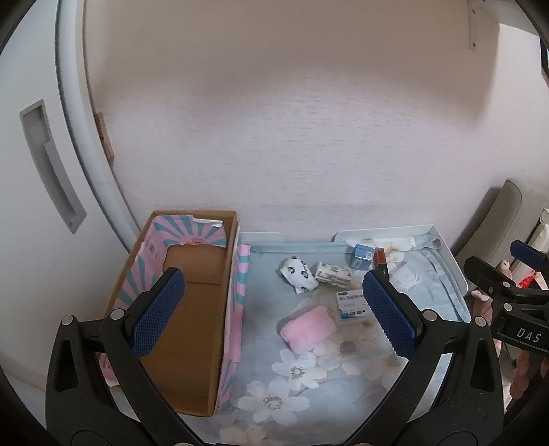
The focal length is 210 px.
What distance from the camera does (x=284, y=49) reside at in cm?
21.5

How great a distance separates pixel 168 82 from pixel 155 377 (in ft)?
1.54

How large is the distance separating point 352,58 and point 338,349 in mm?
448

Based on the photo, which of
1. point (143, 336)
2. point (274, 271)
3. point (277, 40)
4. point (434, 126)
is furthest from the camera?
point (274, 271)

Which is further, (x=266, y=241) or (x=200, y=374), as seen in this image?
(x=266, y=241)

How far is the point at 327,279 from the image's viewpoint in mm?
393

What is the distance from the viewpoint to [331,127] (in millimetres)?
286

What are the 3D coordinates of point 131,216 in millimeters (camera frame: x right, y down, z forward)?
(-290, 2, 375)

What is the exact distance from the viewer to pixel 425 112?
247 mm

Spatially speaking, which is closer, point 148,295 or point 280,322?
point 148,295

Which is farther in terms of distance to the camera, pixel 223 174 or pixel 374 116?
pixel 223 174

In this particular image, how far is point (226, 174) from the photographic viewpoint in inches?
13.76

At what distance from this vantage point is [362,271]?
16.56 inches

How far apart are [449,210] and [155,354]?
2.311ft

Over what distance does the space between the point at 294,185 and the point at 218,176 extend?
5.15 inches

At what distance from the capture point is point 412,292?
14.49 inches

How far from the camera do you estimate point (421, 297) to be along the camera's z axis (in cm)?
35.8

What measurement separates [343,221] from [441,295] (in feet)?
1.03

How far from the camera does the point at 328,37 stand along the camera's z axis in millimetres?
196

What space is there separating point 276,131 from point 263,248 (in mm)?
246

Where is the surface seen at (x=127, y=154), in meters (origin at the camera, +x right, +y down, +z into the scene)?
(-0.262, -0.113, 0.312)

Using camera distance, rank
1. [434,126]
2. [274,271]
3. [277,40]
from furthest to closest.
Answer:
[274,271]
[434,126]
[277,40]

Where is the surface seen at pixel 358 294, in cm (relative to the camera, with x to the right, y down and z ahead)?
(17.4, 15.6, 37.7)
